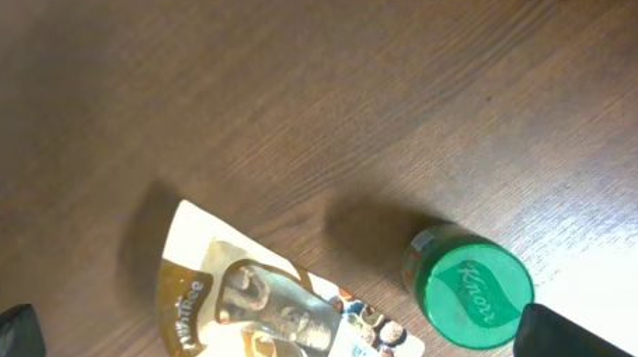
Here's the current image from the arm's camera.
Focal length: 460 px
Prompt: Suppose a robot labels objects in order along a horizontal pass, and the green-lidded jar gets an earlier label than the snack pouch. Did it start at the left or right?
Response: Right

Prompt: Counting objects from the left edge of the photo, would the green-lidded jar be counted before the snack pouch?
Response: No

